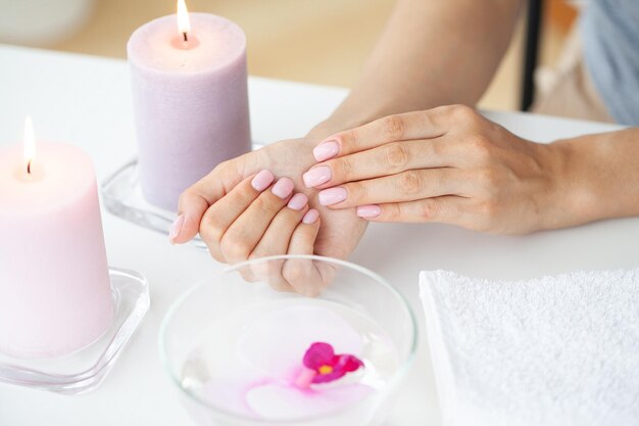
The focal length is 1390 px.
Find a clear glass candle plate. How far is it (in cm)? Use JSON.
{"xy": [136, 203], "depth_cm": 97.9}
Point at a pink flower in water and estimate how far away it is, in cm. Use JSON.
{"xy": [326, 365], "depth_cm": 77.9}
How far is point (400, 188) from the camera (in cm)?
91.9
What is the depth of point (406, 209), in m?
0.93
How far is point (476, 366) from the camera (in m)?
0.79
